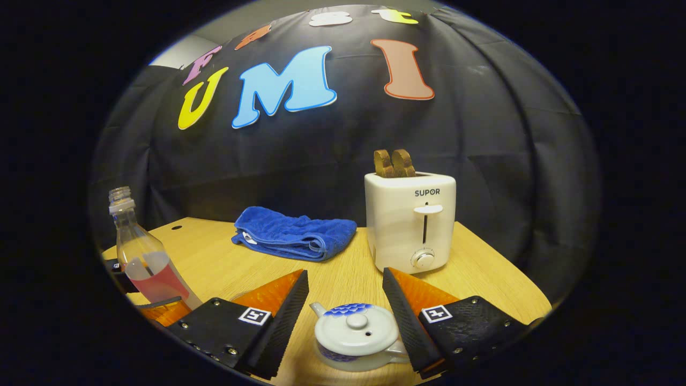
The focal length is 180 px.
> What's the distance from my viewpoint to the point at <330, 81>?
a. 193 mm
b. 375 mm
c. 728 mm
b.
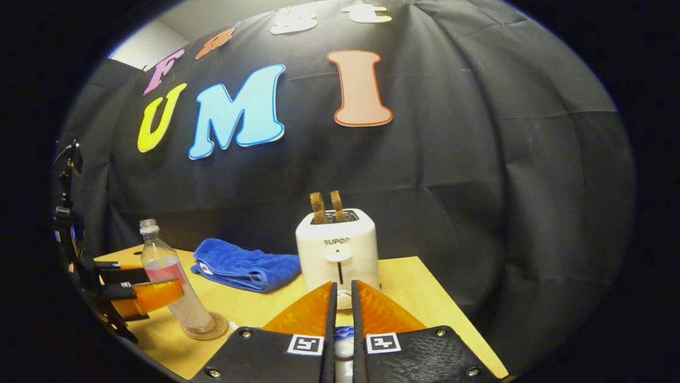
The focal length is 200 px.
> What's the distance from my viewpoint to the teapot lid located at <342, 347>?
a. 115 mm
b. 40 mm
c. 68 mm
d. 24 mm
c.
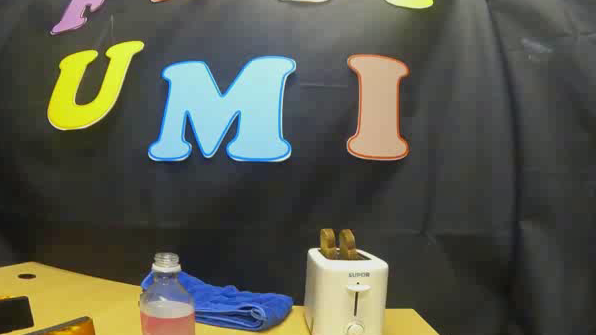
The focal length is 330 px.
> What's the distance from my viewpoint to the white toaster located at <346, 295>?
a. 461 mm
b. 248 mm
a.
